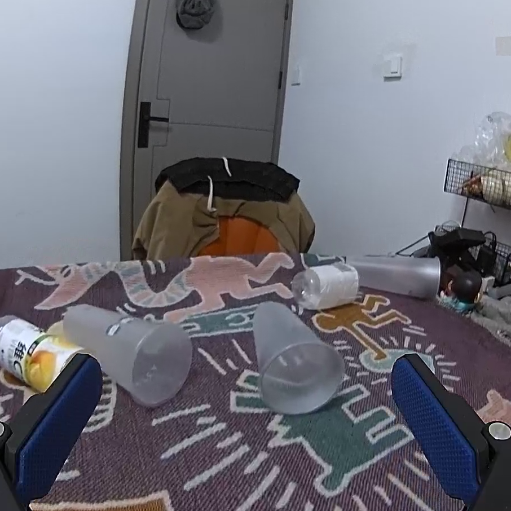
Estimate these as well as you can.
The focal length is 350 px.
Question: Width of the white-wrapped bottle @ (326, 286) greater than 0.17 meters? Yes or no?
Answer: No

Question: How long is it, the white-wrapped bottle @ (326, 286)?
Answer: 0.111 meters

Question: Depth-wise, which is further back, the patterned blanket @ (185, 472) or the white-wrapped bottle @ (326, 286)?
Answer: The white-wrapped bottle

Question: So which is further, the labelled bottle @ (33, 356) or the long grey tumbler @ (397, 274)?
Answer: The long grey tumbler

